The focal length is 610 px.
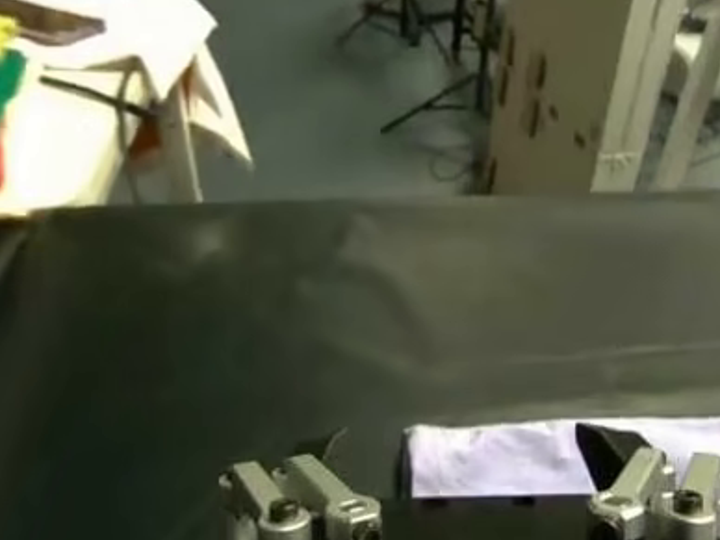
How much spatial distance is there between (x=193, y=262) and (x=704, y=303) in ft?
1.10

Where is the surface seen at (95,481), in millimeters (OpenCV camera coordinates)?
(-118, 96, 289)

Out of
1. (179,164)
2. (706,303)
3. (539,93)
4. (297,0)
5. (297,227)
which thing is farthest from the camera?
(297,0)

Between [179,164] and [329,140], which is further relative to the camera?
[329,140]

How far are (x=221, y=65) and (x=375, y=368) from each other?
9.201 ft

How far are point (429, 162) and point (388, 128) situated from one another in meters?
0.27

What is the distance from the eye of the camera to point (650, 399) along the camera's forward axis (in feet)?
1.04

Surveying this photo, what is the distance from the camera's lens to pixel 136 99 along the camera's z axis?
63.3 centimetres

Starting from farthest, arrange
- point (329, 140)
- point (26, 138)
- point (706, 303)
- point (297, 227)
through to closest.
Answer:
point (329, 140), point (26, 138), point (297, 227), point (706, 303)

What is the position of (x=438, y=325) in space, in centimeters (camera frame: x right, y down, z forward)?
(4.8, 3.4, 36.3)

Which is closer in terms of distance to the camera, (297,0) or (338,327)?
(338,327)

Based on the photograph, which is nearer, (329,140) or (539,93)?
(539,93)

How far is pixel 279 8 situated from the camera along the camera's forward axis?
359.9 cm

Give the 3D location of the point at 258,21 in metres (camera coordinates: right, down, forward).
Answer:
(-0.524, -1.325, 3.412)

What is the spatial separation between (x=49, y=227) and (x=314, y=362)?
0.734 ft

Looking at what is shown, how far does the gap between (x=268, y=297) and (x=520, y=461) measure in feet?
0.60

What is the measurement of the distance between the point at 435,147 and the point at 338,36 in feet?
4.22

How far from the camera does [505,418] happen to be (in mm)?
309

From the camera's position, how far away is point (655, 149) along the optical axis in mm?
2312

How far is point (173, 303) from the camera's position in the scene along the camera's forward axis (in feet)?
1.25

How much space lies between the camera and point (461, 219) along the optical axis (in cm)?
45.1

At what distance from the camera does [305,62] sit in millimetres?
2956

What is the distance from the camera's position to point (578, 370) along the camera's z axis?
334 mm
